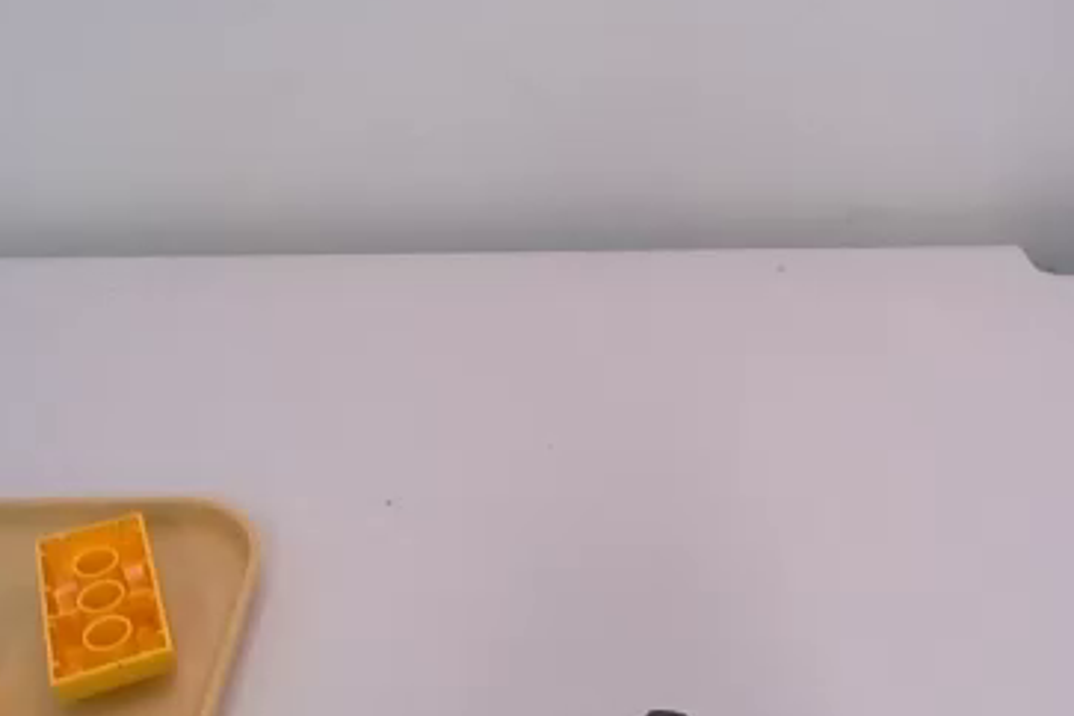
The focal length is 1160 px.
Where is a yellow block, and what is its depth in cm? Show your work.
Position in the image: (102, 593)
Edges: (42, 621), (160, 594)
Span in the image = √((160 - 42)² + (621 - 594)²) = 121 px
Actual span ≈ 3.3 cm
Depth = focal length × actual span / span in the image = 1160 × 3.3 / 121 = 31.6 cm
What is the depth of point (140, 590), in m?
0.335
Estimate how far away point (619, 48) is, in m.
0.539
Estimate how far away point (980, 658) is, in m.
0.348
